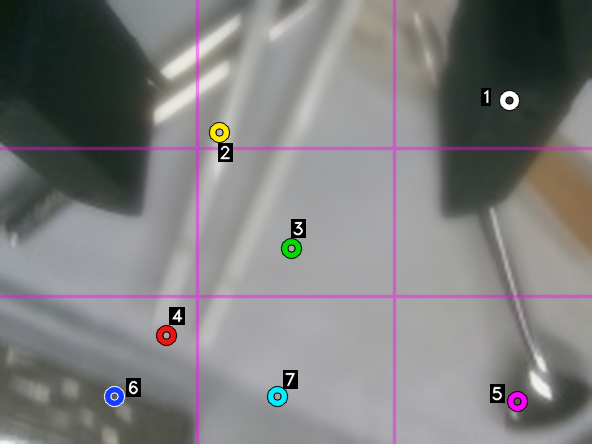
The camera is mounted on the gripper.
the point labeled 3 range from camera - 8 inches
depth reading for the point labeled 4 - 9 inches
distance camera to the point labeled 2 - 7 inches
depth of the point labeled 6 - 9 inches
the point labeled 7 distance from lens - 10 inches
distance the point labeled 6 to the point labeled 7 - 2 inches
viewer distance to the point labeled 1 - 3 inches
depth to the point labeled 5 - 9 inches
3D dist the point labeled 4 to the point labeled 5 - 5 inches
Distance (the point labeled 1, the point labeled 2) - 5 inches
